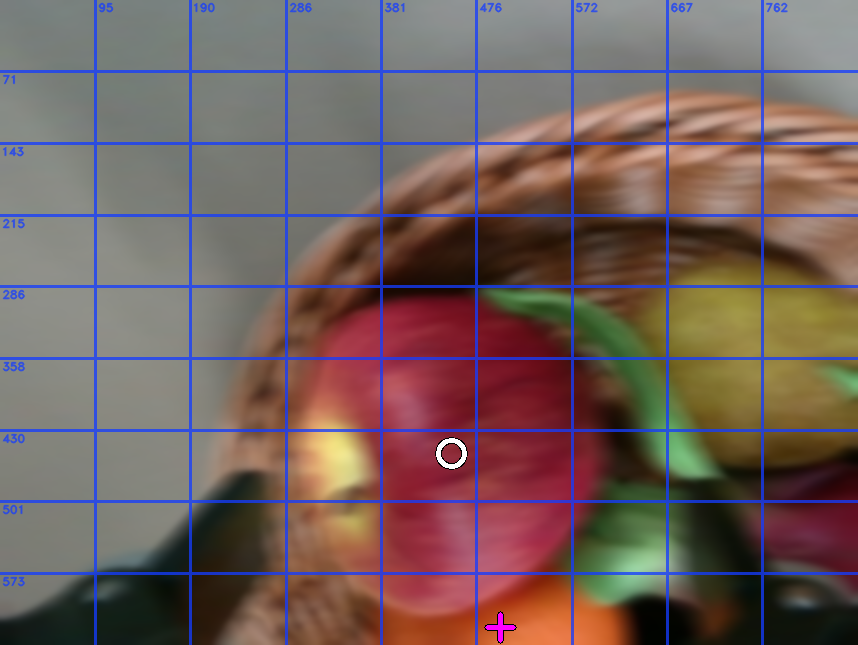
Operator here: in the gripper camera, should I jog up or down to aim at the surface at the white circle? Up, in the image.
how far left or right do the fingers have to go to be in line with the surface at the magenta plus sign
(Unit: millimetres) Around 5 millimetres to the right.
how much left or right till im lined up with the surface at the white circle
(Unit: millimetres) Close to 3 millimetres to the left.
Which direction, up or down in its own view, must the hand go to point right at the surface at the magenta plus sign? Shift down.
